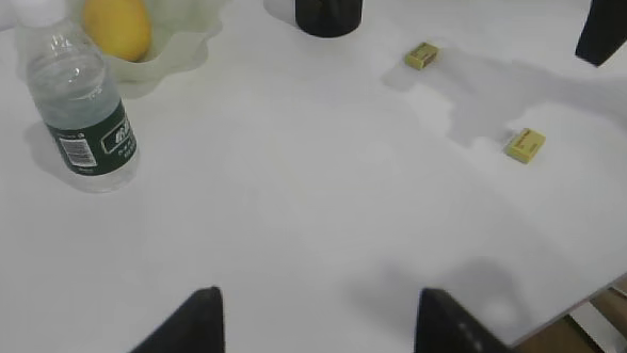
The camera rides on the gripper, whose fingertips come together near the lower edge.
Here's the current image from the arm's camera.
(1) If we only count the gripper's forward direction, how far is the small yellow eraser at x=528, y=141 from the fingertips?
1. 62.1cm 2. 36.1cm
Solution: 2. 36.1cm
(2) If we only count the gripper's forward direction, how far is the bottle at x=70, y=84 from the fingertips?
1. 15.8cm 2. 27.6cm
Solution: 2. 27.6cm
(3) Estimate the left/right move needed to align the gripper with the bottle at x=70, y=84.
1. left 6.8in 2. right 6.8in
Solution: 1. left 6.8in
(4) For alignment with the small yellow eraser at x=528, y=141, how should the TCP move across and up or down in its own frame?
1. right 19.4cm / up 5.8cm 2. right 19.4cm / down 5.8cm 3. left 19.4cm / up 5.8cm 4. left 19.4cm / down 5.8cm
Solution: 2. right 19.4cm / down 5.8cm
